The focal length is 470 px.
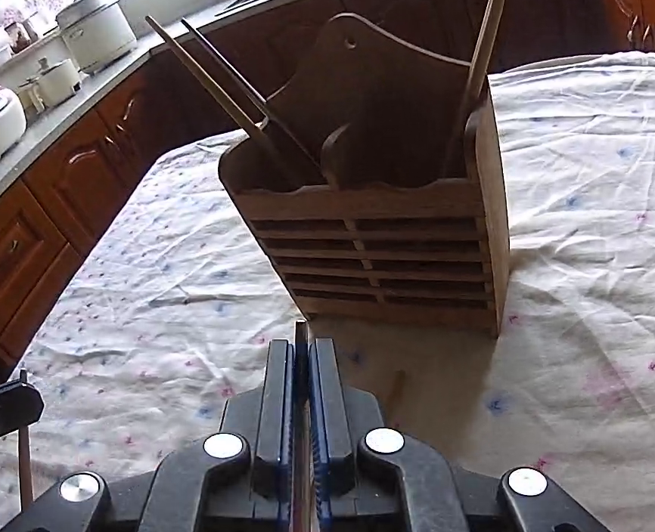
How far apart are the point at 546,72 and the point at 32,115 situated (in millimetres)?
1553

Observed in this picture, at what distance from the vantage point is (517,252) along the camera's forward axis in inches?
12.10

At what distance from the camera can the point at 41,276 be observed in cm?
103.7

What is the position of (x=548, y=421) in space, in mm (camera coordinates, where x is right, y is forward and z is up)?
(119, 220, -84)

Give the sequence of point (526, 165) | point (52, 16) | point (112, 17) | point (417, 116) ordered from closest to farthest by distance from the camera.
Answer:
1. point (417, 116)
2. point (526, 165)
3. point (112, 17)
4. point (52, 16)

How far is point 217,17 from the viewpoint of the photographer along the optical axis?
134.2 cm

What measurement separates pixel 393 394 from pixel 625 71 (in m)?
0.435

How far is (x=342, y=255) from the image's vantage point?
0.270 meters

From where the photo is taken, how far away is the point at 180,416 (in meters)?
0.307

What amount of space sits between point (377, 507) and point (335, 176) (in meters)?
0.179

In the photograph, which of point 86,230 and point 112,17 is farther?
point 112,17

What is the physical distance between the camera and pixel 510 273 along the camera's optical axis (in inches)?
11.84

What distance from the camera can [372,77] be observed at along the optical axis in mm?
244

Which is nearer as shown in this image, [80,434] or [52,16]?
[80,434]

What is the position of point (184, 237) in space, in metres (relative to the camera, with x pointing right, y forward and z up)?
(-0.152, 0.479, 0.029)

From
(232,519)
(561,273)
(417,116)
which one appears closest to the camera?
(232,519)

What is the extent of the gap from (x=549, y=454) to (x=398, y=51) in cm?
22.7

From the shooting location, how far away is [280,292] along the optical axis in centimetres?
36.7

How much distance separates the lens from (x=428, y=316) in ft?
0.930

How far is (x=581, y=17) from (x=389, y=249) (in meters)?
1.256

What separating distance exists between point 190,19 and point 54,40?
630mm

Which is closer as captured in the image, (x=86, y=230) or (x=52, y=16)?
(x=86, y=230)

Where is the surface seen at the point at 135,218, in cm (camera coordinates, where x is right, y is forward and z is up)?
(-24.6, 56.1, 5.9)
